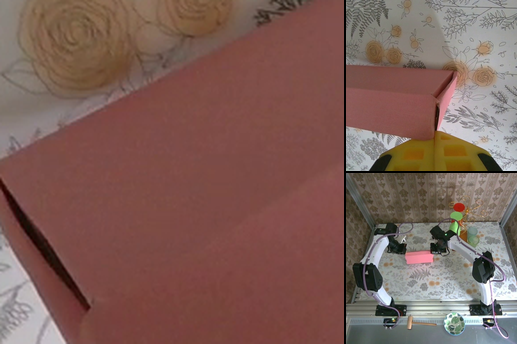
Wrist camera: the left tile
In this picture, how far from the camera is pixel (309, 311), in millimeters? 96
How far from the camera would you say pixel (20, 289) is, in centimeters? 24.1
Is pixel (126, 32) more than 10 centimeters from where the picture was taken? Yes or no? Yes
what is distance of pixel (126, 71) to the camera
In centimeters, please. 23.8
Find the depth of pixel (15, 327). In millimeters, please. 243
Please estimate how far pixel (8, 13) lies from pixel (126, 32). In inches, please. 1.6
